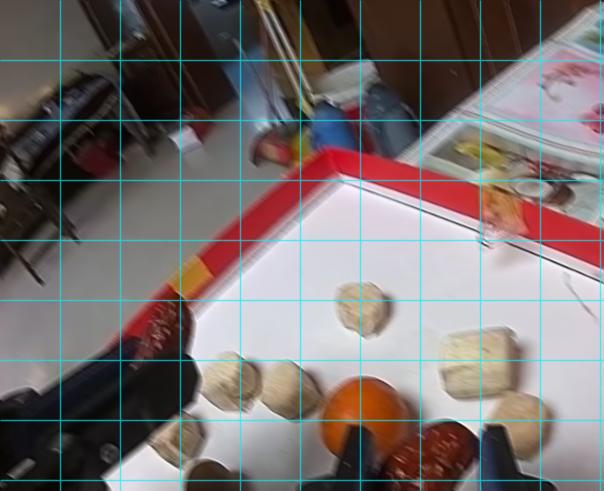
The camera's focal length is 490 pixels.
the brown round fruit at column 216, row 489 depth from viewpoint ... 0.18 meters
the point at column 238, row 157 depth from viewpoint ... 2.57 meters
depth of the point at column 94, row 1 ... 3.87 meters
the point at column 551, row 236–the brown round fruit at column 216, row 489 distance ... 0.18 meters
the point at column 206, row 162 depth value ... 2.76 meters
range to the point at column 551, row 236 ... 0.20 meters
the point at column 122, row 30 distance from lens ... 3.99 meters
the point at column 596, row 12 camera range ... 0.39 meters
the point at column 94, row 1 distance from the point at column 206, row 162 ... 2.57 meters
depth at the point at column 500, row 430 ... 0.10 meters
